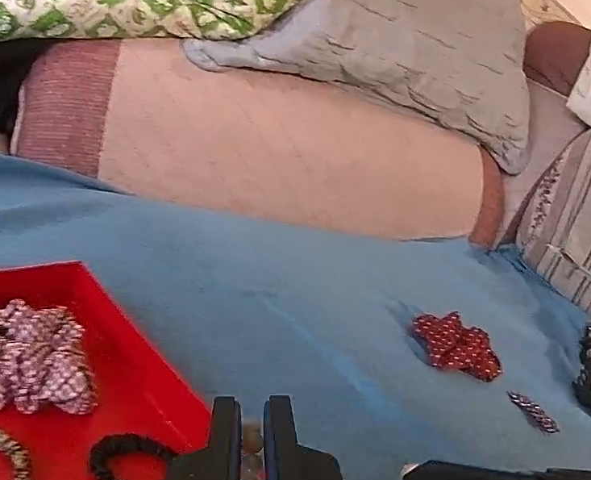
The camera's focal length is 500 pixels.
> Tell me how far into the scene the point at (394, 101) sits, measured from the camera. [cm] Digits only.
72.5
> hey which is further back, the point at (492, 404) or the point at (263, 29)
point at (263, 29)
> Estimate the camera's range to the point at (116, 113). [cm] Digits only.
53.0
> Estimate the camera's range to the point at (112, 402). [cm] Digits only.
26.5
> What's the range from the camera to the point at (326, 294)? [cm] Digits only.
49.8
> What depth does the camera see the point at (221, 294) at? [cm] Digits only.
42.3
